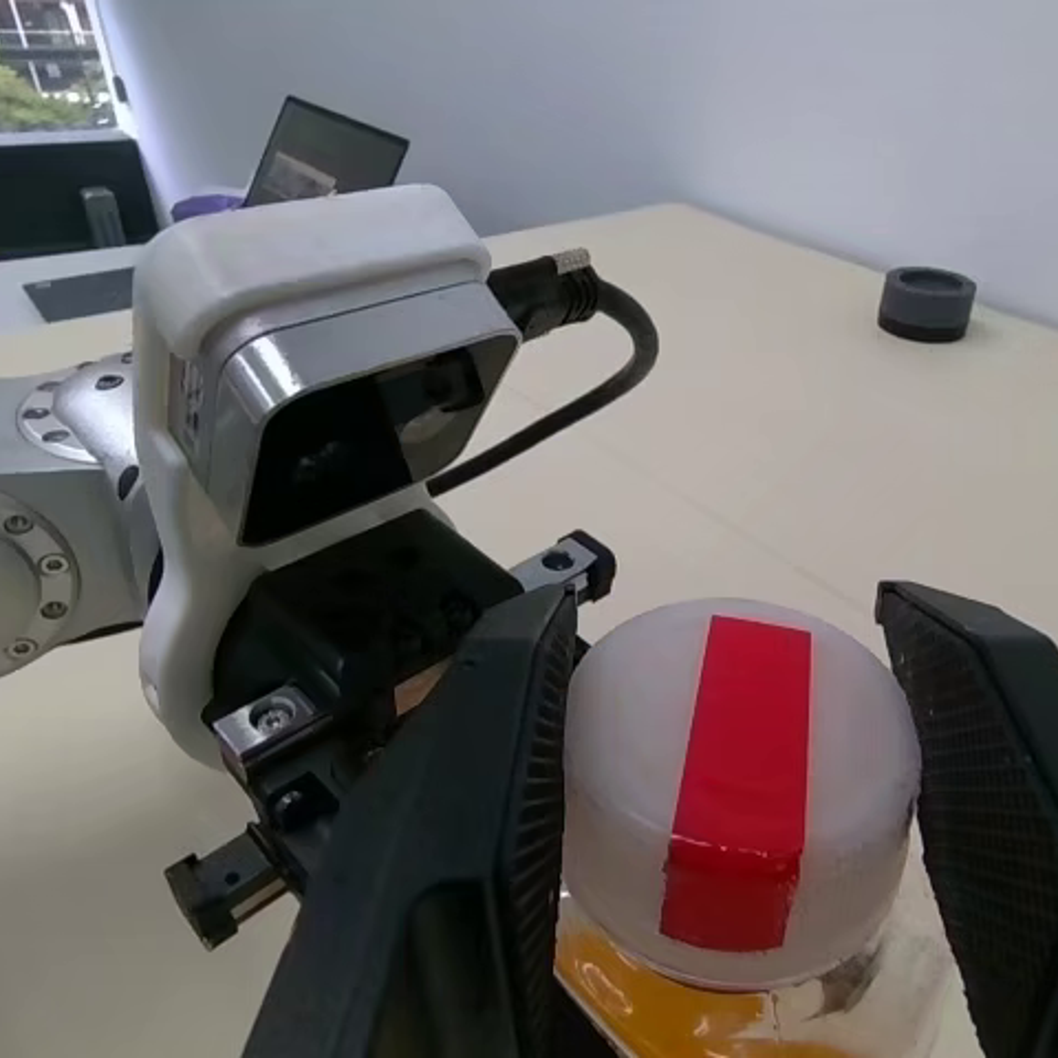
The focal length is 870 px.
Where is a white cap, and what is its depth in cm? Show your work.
Position in the image: (746, 750)
Opposite edges: (739, 988), (746, 601)
Apparent size = √((746 - 739)² + (988 - 601)²) = 387 px
True size ≈ 4.1 cm
Depth = focal length × true size / apparent size = 870 × 4.1 / 387 = 9.2 cm
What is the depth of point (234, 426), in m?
0.116
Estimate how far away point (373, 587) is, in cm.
16.2
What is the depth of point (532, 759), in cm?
7.3
